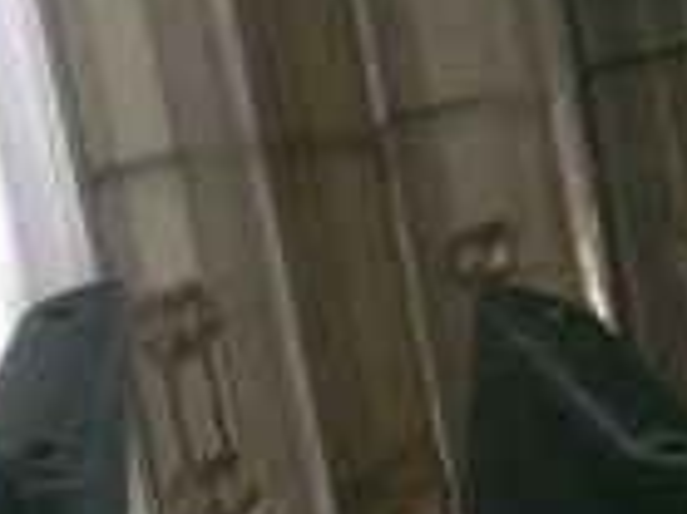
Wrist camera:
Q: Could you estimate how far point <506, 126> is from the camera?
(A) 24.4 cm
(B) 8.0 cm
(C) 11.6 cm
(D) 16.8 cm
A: D
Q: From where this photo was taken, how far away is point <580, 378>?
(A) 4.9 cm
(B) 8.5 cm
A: B
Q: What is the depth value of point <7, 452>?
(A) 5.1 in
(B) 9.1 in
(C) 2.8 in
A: C
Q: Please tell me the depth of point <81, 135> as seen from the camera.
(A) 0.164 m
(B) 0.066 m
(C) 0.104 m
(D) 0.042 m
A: A
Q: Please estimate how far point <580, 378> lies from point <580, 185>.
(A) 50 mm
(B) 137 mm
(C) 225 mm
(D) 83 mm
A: D
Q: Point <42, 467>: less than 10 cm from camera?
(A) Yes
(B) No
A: A
